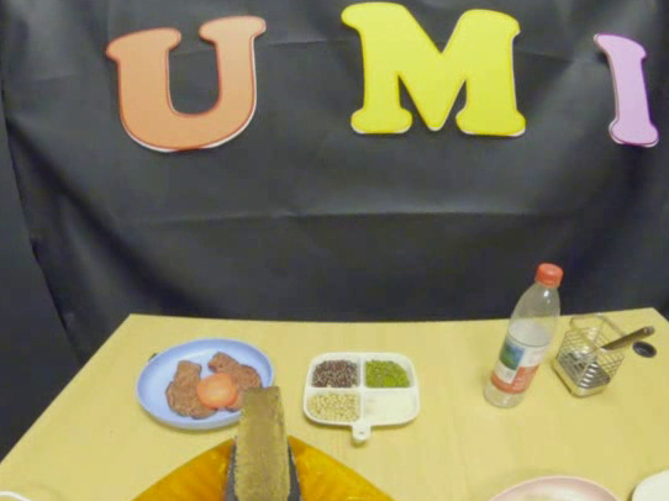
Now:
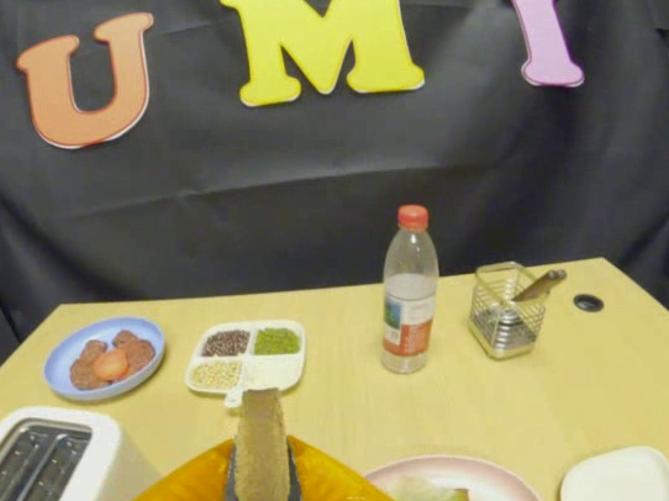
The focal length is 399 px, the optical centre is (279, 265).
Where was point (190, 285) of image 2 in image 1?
[273, 305]
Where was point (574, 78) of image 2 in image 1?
[651, 139]
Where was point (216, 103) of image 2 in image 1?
[324, 124]
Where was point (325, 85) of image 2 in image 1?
[435, 122]
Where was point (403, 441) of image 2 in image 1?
[512, 468]
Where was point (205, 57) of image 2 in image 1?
[317, 74]
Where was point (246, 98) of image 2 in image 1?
[356, 124]
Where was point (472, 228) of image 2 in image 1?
hidden
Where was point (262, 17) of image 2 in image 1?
[382, 44]
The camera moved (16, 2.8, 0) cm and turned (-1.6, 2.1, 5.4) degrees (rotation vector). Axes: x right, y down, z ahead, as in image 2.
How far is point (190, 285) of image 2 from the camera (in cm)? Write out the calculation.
Match in image 1: (273, 305)
Lens distortion: small
With the camera's turn undone = (273, 305) rotated by (1.6, -2.1, -5.4) degrees = (262, 295)
Disparity in x = 262 - 190 = 72 px
Pixels from centre = 262 - 279 = -17 px
Depth = (focal length * move right - pixels from centre * move ahead) / disparity = (399 * 16 - (-17) * 0) / 72 = (6384 - 0) / 72 = 6384 / 72 = 88.7 cm
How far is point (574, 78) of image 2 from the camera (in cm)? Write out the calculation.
Match in image 1: (651, 139)
Lens distortion: too large to triangulate
Depth ≈ 59.0 cm
